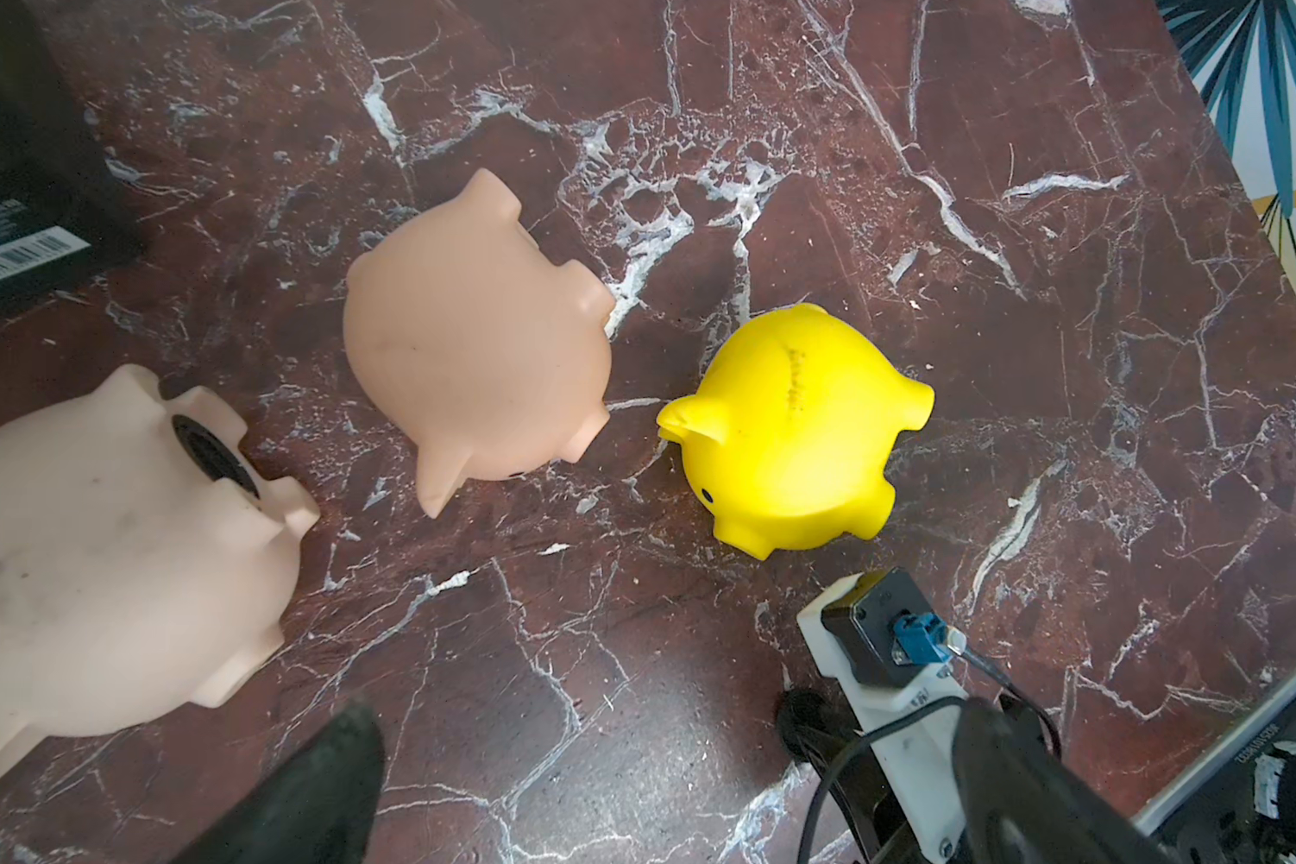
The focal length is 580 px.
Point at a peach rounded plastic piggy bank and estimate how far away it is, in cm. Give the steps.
Location: (94, 551)
Edge pixels: (36, 411), (155, 717)
Size in the image = √((155 − 36)² + (717 − 411)²) = 328 px
True size ≈ 10.4 cm
Distance = focal length × true size / size in the image = 580 × 10.4 / 328 = 18.4 cm
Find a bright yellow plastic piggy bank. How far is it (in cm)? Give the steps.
Location: (802, 406)
Edge pixels: (717, 538), (869, 343)
Size in the image = √((869 − 717)² + (538 − 343)²) = 247 px
True size ≈ 11.2 cm
Distance = focal length × true size / size in the image = 580 × 11.2 / 247 = 26.3 cm
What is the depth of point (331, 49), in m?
0.325
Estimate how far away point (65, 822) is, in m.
0.243
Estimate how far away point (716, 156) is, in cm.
37.5
